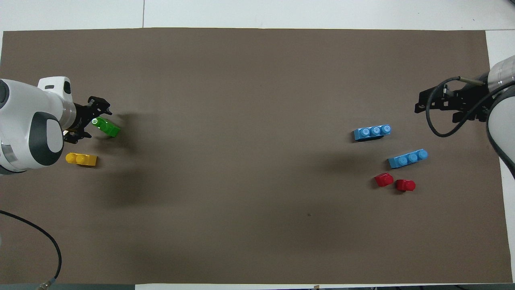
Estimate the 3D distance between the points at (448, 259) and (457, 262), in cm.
2.5
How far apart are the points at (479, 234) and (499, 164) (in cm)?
22.2
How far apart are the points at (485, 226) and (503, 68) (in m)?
0.629
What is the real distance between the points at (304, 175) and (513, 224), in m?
0.639
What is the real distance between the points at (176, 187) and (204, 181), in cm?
8.9
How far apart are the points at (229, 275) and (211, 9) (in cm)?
84.3
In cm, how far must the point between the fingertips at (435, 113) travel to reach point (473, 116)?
7.6
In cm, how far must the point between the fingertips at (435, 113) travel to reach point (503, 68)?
19.8
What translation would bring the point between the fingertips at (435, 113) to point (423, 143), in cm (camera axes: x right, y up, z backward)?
11.8, -6.4, -24.2
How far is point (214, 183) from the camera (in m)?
0.846
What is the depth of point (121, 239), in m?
0.817
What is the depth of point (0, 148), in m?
0.521
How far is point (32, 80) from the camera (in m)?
0.887
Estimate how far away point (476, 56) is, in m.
0.886
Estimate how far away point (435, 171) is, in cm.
84.6
